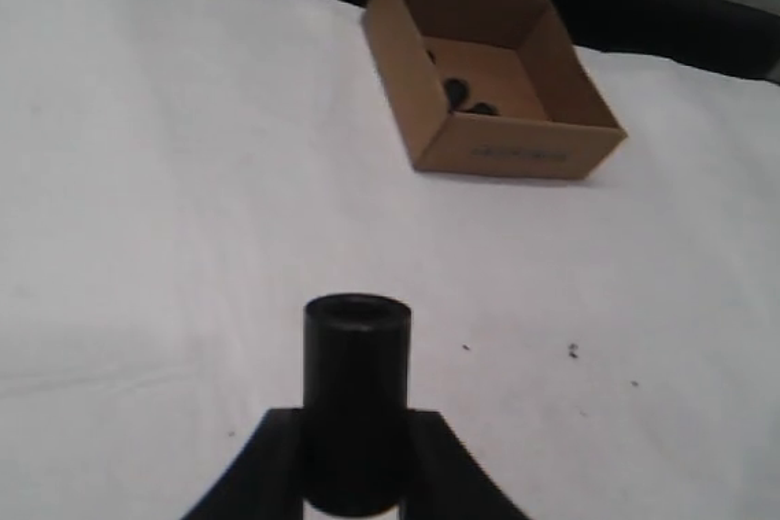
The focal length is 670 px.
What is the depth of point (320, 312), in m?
0.116
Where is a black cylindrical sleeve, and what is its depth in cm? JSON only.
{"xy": [358, 387], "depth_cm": 10.8}
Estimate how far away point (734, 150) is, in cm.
61.8
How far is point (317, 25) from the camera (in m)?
0.478
